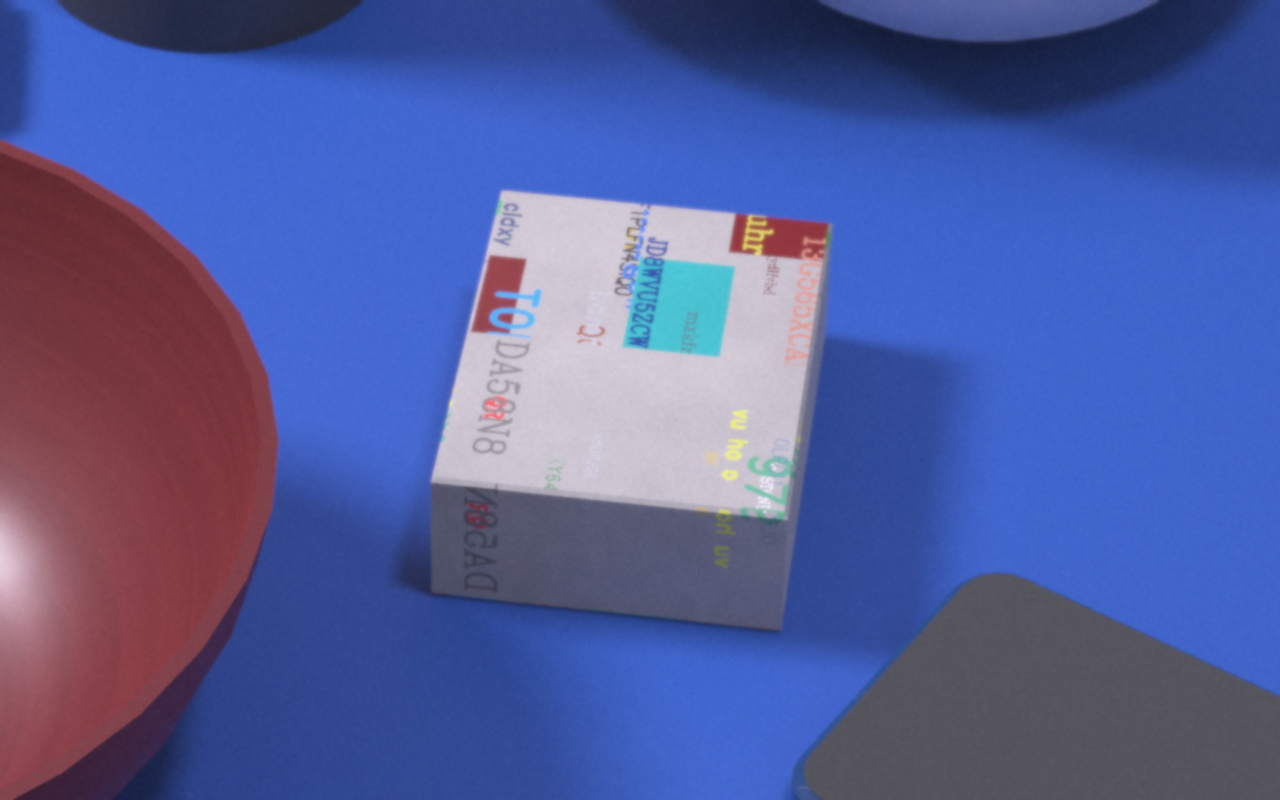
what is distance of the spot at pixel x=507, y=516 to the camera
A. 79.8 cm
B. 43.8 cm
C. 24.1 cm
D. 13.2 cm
A

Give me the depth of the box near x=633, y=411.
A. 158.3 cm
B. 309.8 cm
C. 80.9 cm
C

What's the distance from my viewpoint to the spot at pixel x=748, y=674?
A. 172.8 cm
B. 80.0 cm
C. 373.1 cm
B

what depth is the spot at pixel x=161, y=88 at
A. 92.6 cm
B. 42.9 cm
A

